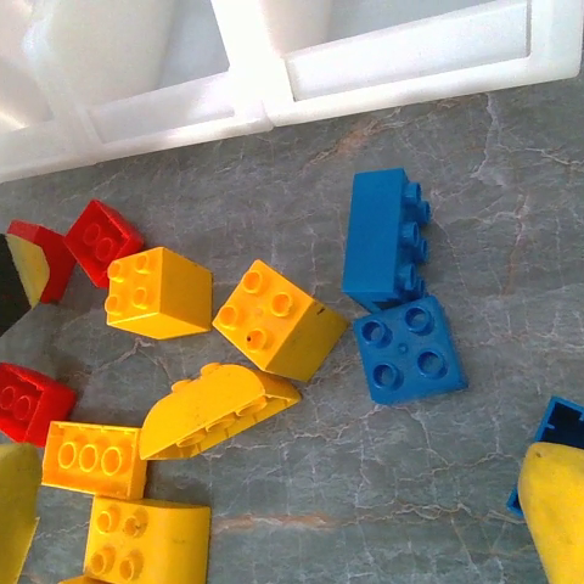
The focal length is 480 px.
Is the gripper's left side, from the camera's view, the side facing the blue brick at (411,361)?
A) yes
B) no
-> B
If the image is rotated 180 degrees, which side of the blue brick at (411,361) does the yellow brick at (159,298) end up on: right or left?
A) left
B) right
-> B
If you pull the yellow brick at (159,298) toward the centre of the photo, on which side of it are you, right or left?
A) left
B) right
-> B
